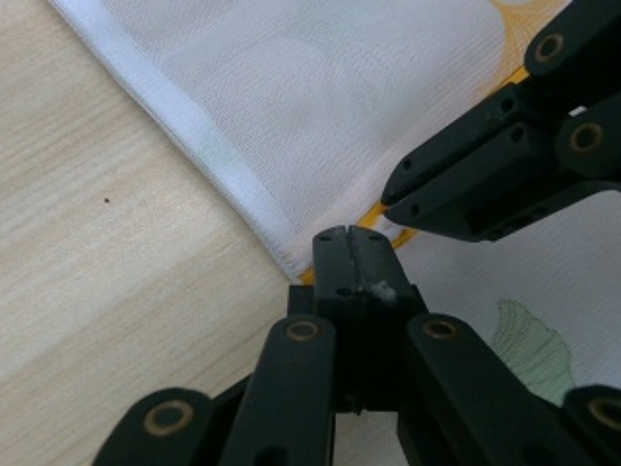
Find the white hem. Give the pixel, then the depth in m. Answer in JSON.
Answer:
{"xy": [193, 136], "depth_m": 0.115}

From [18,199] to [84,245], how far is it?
2.1 cm

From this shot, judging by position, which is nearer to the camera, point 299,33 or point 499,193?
point 499,193

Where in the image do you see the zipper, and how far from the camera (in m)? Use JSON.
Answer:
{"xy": [375, 214], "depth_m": 0.114}

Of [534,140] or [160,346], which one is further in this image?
[160,346]

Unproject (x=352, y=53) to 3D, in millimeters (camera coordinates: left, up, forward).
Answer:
(-12, 53, 123)

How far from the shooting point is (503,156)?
76 mm

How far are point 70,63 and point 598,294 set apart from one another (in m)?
0.164

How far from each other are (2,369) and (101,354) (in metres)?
0.023

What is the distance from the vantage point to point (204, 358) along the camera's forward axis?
0.107 metres

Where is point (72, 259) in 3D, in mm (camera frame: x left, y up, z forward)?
(61, -7, 107)

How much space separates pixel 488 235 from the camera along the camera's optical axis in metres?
0.089

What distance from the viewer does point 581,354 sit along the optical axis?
118mm

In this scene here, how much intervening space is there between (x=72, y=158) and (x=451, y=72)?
10.8 cm

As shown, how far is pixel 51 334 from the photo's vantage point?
104mm

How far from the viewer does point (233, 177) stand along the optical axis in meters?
0.114

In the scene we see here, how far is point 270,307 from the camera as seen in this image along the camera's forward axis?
111mm

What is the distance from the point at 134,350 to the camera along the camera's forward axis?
106 millimetres

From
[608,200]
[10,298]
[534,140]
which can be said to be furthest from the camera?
[608,200]
